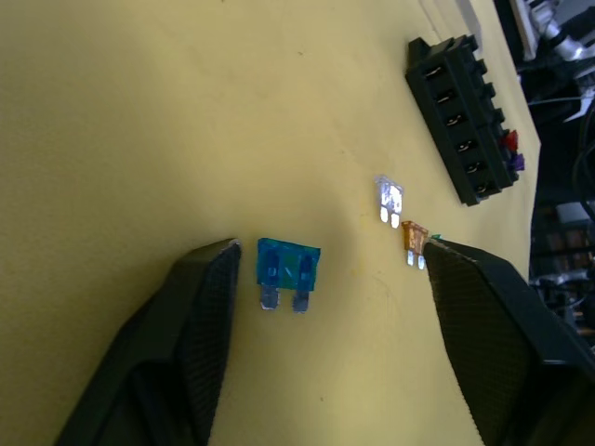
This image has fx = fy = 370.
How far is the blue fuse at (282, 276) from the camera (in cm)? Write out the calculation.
Actual span ≈ 1.7 cm
Edge pixels: (256, 272), (314, 282)
Apparent span = √((314 - 256)² + (282 - 272)²) = 59 px
Distance from the camera = focal length × actual span / apparent span = 370 × 1.7 / 59 = 10.7 cm
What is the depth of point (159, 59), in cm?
9.0
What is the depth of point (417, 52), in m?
0.211
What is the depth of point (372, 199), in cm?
14.7
